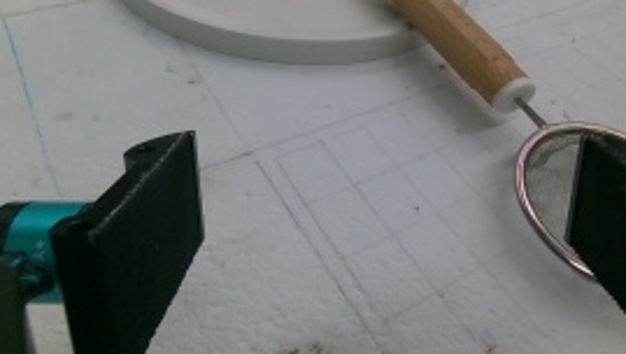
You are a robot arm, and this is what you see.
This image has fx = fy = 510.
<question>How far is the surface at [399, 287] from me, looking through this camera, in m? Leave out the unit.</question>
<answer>0.157</answer>
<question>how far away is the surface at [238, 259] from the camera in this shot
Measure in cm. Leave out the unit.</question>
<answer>15.9</answer>
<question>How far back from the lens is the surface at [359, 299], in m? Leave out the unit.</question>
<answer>0.153</answer>
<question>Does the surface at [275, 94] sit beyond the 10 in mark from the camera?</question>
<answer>No.</answer>
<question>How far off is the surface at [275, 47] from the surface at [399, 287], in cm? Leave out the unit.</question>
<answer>12.0</answer>
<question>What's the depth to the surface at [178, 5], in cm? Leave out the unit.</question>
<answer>22.9</answer>
